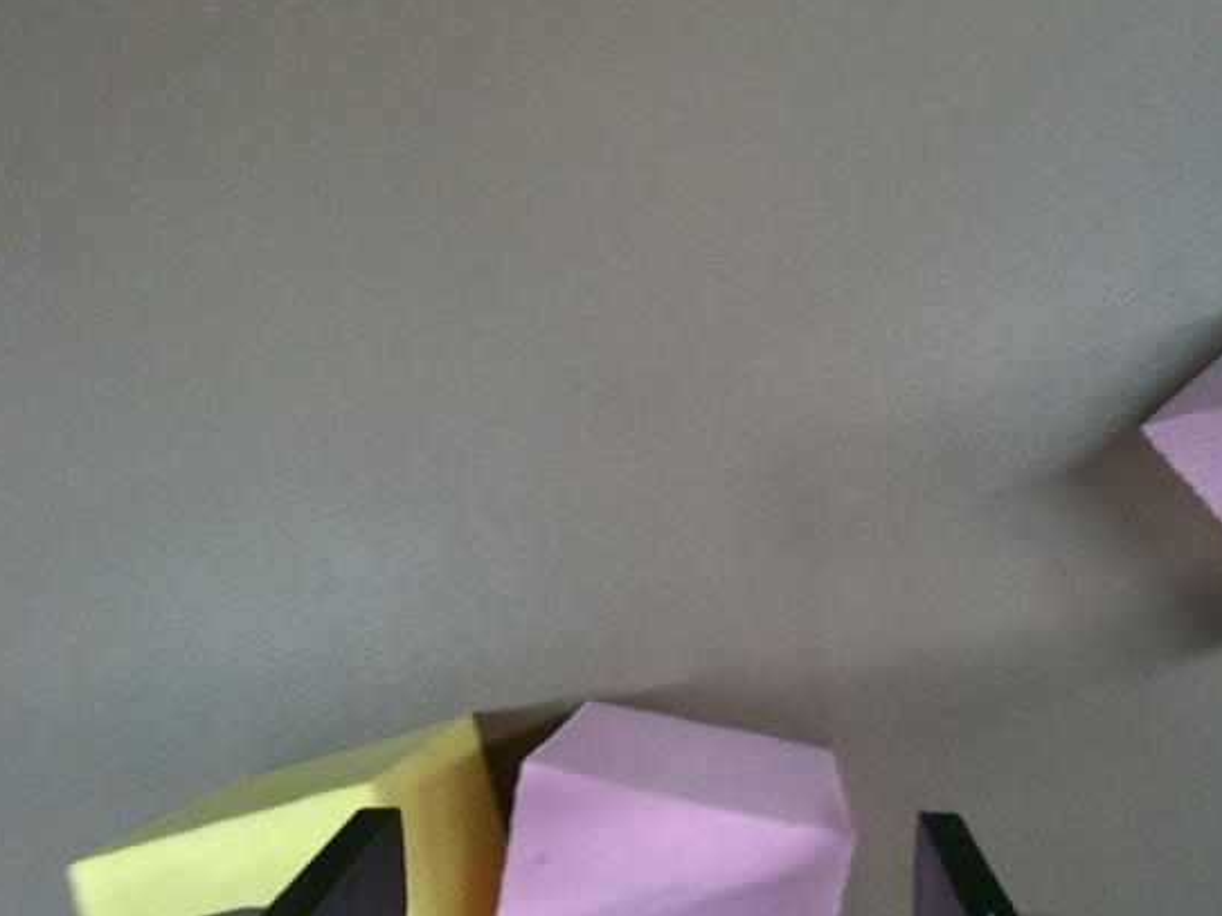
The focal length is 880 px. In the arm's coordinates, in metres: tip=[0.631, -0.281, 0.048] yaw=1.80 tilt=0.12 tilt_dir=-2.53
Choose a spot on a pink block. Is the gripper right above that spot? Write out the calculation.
Pink block: pixel (665, 905)
Going straight down, the gripper lands at: (659, 861)
Offset right in the image ~ 0.002 m
Offset up in the image ~ -0.006 m
Image right, in the arm's axes = (cos(yaw), sin(yaw)) = (cos(1.80), sin(1.80)) = (-0.227, 0.974)
Image up, in the arm's axes = (-sin(yaw), cos(yaw)) = (-0.974, -0.227)
Move = offset right * image right + offset up * image up = 0.002 * (-0.227, 0.974) + (-0.006) * (-0.974, -0.227) = (0.005, 0.003) m
Goal = tip + move = (0.631, -0.281) + (0.005, 0.003) = (0.636, -0.278) m
Length of the move = sqrt(0.005**2 + 0.003**2) = 0.006 m
Lined up (within 0.02 m)? 0.006 < 0.02, so yes
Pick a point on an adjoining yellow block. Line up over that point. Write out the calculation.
Adjoining yellow block: pixel (282, 847)
Going straight down, the gripper lands at: (659, 861)
Offset right in the image ~ -0.071 m
Offset up in the image ~ 0.005 m
Image right, in the arm's axes = (cos(yaw), sin(yaw)) = (cos(1.80), sin(1.80)) = (-0.227, 0.974)
Image up, in the arm's axes = (-sin(yaw), cos(yaw)) = (-0.974, -0.227)
Move = offset right * image right + offset up * image up = -0.071 * (-0.227, 0.974) + 0.005 * (-0.974, -0.227) = (0.011, -0.070) m
Goal = tip + move = (0.631, -0.281) + (0.011, -0.070) = (0.642, -0.351) m
Length of the move = sqrt(0.011**2 + (-0.070)**2) = 0.071 m
Lined up to begin with (within 0.02 m)? 0.071 >= 0.02, so no
